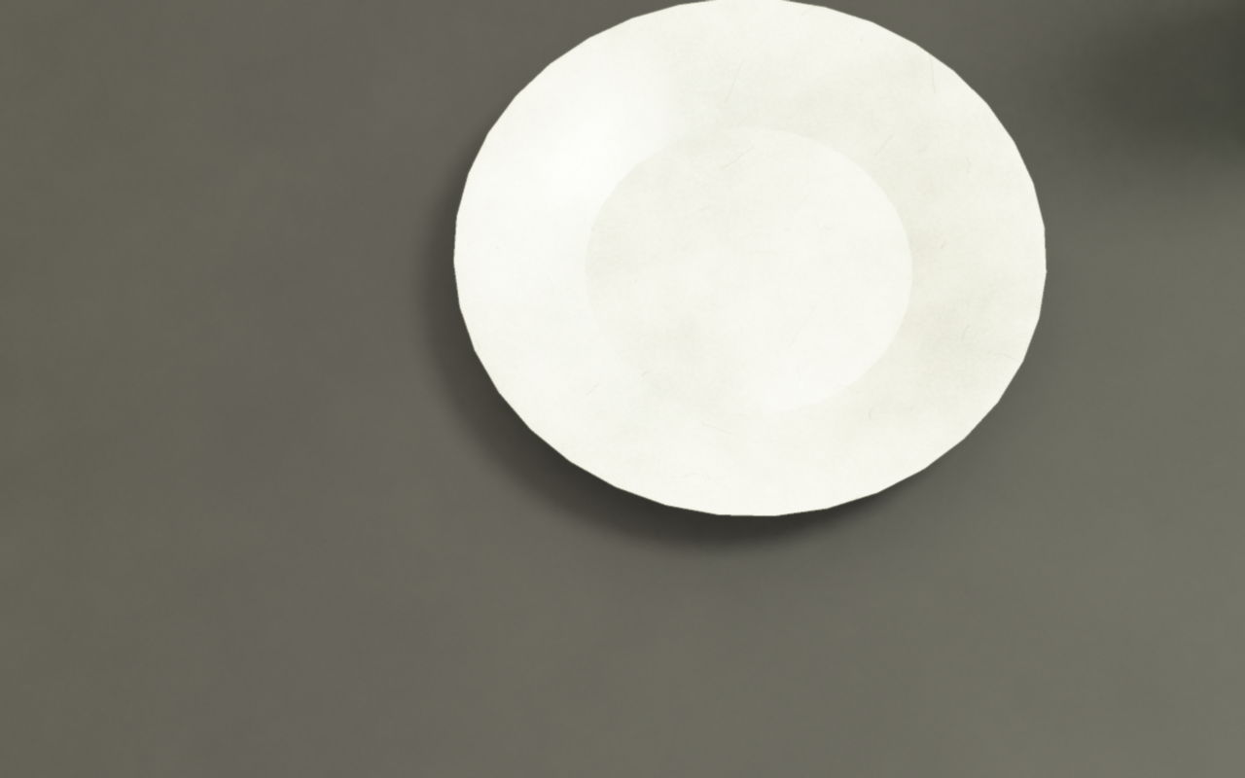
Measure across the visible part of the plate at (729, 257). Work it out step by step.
Real size ≈ 16.0 cm
Endpoints: (454, 257), (1045, 257)
Apparent size = 1045 - 454 = 591 px
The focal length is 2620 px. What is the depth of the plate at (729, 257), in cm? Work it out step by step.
Depth = focal length · real size / apparent size = 2620 · 16.0 / 591 = 70.9 cm
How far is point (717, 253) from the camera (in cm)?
72.6
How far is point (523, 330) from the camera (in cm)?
70.6
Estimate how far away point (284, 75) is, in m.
0.759
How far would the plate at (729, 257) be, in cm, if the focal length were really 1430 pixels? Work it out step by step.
Depth = focal length · real size / apparent size = 1430 · 16.0 / 591 = 38.7 cm
